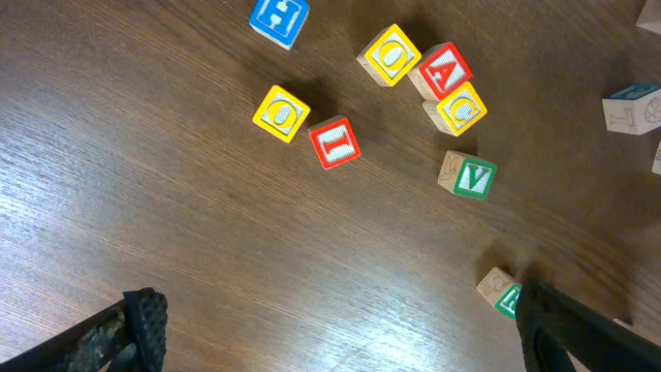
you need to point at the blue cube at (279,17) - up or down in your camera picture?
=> Go up.
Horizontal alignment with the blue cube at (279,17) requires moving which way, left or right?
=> left
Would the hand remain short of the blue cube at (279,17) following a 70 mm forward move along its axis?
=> yes
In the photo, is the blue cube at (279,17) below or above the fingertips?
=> In the photo, the blue cube at (279,17) is above the fingertips.
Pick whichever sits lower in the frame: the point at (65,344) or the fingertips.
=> The point at (65,344) is lower in the frame.
